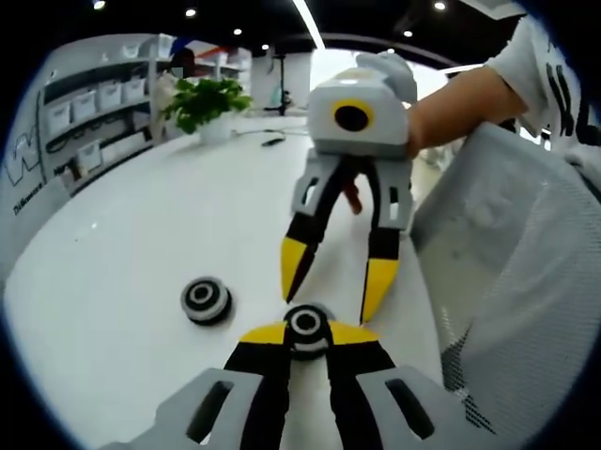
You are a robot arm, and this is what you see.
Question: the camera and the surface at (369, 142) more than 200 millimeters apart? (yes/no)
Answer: no

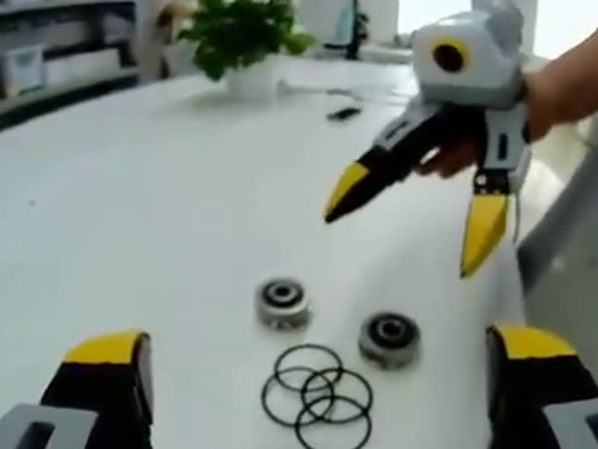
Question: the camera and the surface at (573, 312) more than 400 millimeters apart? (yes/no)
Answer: no

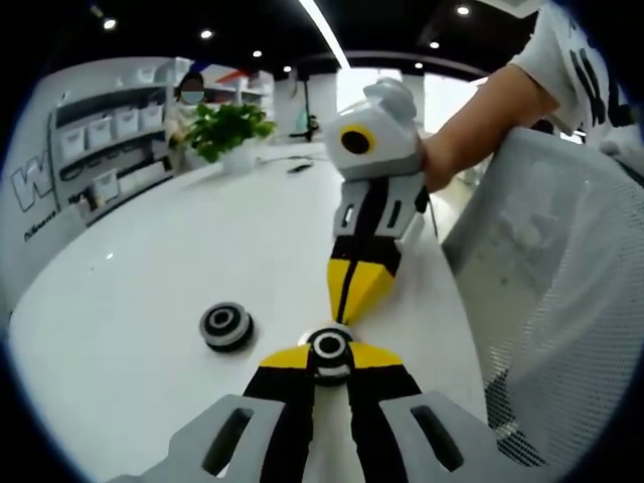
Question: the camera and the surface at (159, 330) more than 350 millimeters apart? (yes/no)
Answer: no

